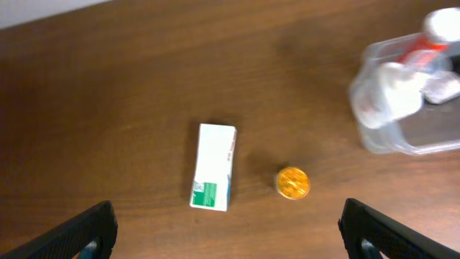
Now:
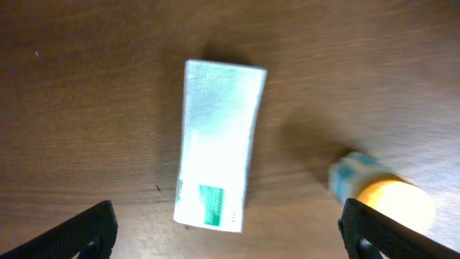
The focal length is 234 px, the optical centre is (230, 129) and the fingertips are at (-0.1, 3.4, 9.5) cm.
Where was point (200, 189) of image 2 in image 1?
[204, 184]
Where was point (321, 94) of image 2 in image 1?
[264, 140]
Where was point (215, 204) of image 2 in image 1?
[212, 193]
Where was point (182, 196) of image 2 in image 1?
[195, 190]
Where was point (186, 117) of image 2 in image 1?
[199, 151]
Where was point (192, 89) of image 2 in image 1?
[202, 136]
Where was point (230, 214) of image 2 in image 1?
[220, 199]
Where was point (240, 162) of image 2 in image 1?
[225, 169]
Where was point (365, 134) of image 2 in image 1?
[290, 158]
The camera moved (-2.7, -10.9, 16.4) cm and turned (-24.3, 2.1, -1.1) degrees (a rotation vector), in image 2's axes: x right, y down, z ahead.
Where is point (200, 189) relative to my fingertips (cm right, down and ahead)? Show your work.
In image 1: (204, 184)
Lens distortion: small
Without the rotation = (204, 184) rotated by (24.3, -2.1, 1.1) degrees = (195, 83)
Parallax in y = 83 - 189 = -106 px
Pixels from centre = 83 - 129 = -46 px
Depth = (focal length * move down - pixels from centre * move ahead) / parallax = (234 * (-10.9) - (-46) * 16.4) / (-106) = (-2550.6 - (-754.4)) / (-106) = -1796.2 / (-106) = 16.9 cm
Right of the camera = (x - centre x) * depth / focal length = (200 - 230) * 16.9 / 234 = -2.2 cm
Down from the camera = (y - centre y) * depth / focal length = (189 - 129) * 16.9 / 234 = 4.3 cm
From the fingertips = (right, down, depth) - fingertips = (-2.2, 4.3, 16.9) - (-0.1, 3.4, 9.5) = (-2.1, 0.9, 7.4) cm
Between the fingers? no
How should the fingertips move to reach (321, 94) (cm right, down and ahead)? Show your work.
In image 1: (264, 140)
Lens distortion: small
Without the rotation = (264, 140) rotated by (24.3, -2.1, 1.1) degrees = (258, 37)
Parallax in x = 258 - 321 = -63 px
Pixels from centre = 258 - 230 = 28 px
Depth = (focal length * move right - pixels from centre * move ahead) / parallax = (234 * (-2.7) - 28 * 16.4) / (-63) = (-631.8 - 459.2) / (-63) = -1091 / (-63) = 17.3 cm
Right of the camera = (x - centre x) * depth / focal length = (321 - 230) * 17.3 / 234 = 6.7 cm
Down from the camera = (y - centre y) * depth / focal length = (94 - 129) * 17.3 / 234 = -2.6 cm
From the fingertips = (right, down, depth) - fingertips = (6.7, -2.6, 17.3) - (-0.1, 3.4, 9.5) = (6.8, -6.0, 7.8) cm
Between the fingers? no
